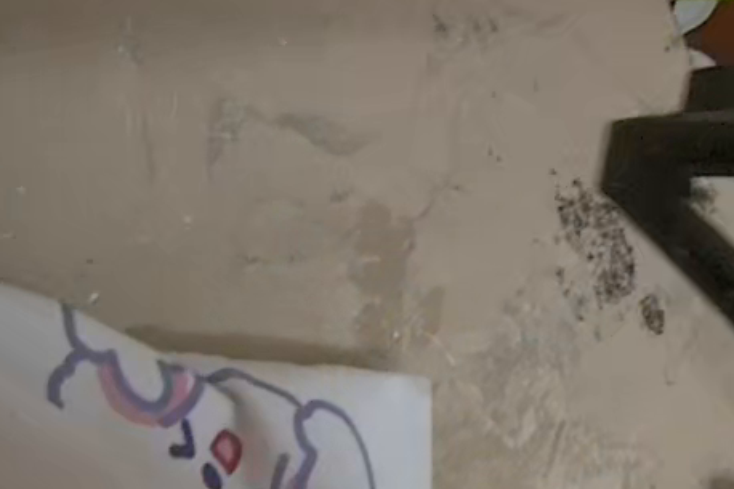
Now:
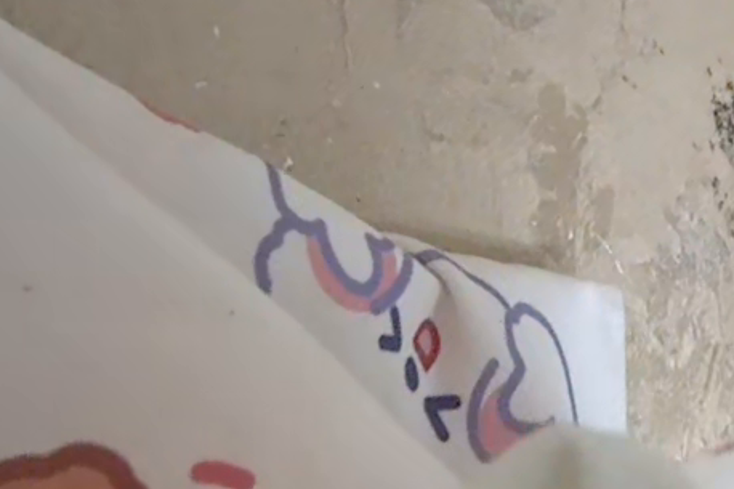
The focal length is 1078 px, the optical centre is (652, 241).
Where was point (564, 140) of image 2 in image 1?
[389, 249]
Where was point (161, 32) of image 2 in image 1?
out of view
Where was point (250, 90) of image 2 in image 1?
[56, 237]
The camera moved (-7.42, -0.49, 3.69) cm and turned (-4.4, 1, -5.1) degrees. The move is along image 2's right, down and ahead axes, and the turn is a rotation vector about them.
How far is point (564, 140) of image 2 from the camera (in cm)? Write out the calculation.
Match in image 1: (389, 249)
Lens distortion: small
Without the rotation = (389, 249) rotated by (4.4, -1, 5.1) degrees = (372, 142)
Parallax in x = 372 - 564 = -192 px
Pixels from centre = 372 - 652 = -280 px
Depth = (focal length * move right - pixels from centre * move ahead) / parallax = (1078 * (-7.42) - (-280) * 3.69) / (-192) = (-7998.76 - (-1033.2)) / (-192) = -6965.56 / (-192) = 36.3 cm
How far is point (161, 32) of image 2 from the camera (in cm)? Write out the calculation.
Match in image 1: out of view, so can't triangulate
Depth by eye: about 24.6 cm
